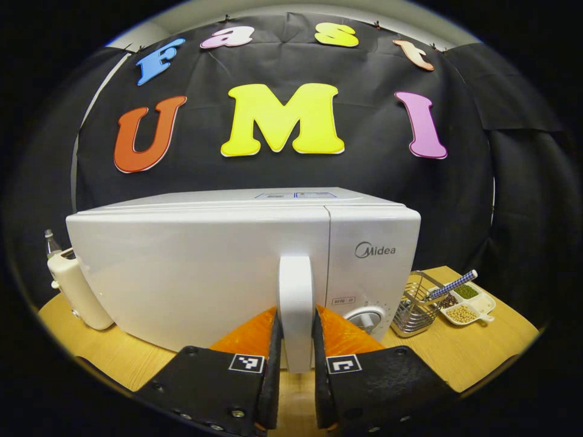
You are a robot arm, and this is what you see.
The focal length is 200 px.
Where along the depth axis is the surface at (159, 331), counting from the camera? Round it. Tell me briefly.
Looks like 15 cm.
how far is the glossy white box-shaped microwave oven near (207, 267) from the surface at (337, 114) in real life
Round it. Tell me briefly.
~57 cm
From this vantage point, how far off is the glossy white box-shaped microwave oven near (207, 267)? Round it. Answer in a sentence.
I'd say 13 cm.
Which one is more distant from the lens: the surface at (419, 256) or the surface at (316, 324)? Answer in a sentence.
The surface at (419, 256) is the farther one.
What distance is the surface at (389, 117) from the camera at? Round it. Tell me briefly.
Somewhere near 48 cm.
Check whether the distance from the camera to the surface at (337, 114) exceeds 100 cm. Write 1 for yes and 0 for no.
0
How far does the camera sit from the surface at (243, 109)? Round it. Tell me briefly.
48 cm, roughly.
